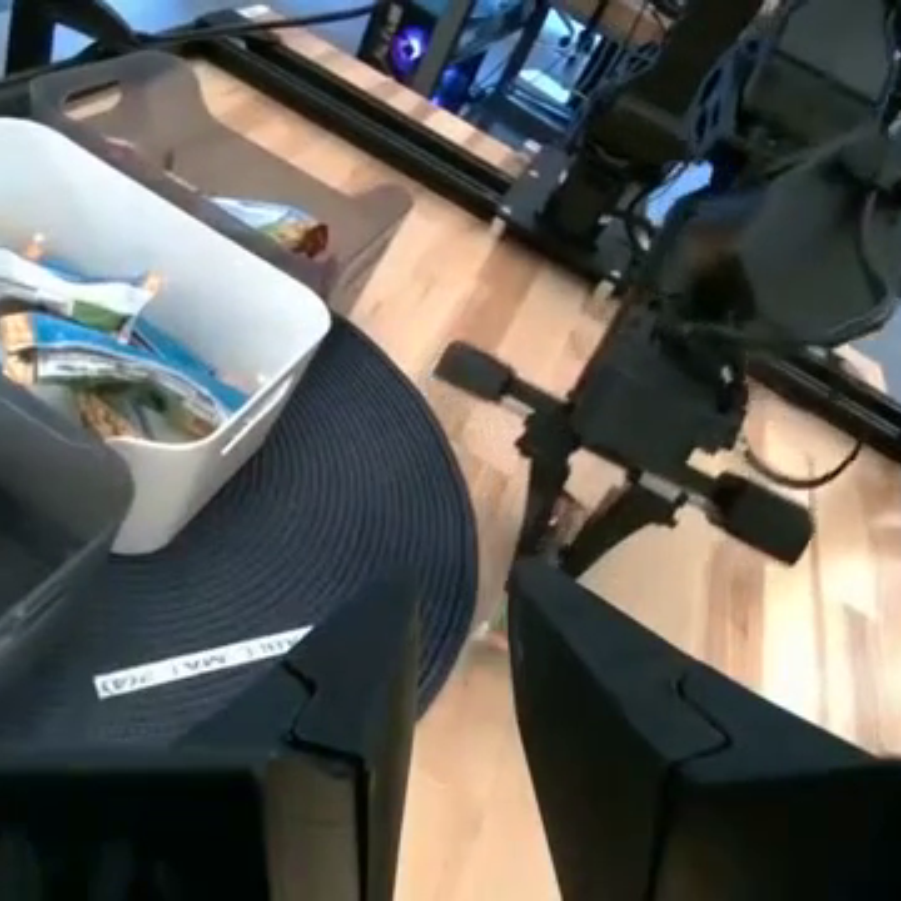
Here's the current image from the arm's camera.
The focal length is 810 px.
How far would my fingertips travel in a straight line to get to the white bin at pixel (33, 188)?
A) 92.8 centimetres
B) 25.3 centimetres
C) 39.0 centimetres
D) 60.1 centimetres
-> C
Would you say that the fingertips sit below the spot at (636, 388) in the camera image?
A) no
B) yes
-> B
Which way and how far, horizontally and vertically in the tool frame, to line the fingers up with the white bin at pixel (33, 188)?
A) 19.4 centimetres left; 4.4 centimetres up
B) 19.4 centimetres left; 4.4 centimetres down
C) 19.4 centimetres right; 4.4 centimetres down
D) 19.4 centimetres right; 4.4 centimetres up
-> A
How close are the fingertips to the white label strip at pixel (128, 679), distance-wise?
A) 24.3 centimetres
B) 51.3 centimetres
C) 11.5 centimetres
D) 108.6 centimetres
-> A
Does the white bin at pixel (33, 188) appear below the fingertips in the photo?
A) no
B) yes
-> A
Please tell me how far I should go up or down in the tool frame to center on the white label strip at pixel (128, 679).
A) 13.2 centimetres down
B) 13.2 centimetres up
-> A
